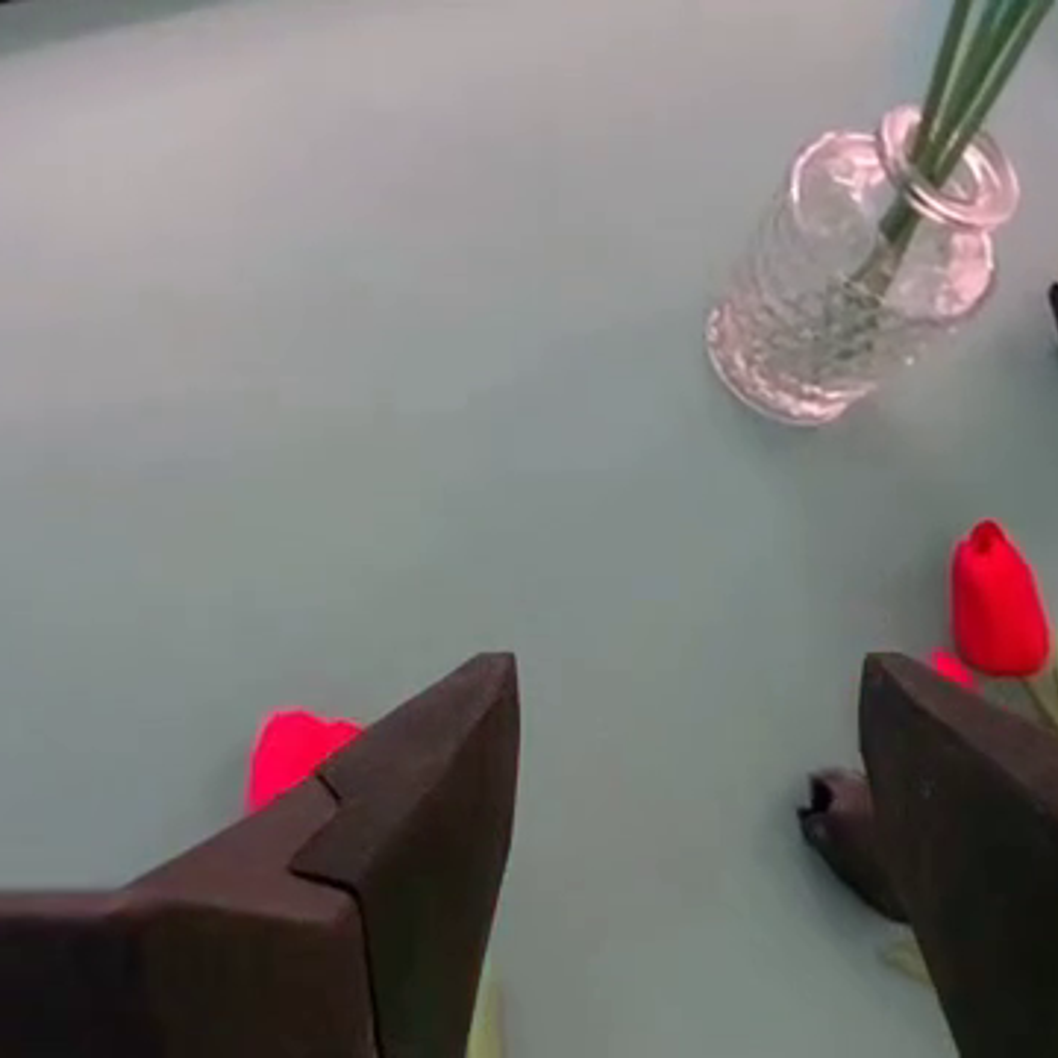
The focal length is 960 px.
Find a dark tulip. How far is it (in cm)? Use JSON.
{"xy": [839, 812], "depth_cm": 25.5}
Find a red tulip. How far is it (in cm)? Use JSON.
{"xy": [1003, 630], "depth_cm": 30.0}
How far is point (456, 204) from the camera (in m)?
0.328
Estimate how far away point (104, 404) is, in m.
0.259
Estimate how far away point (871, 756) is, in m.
0.102
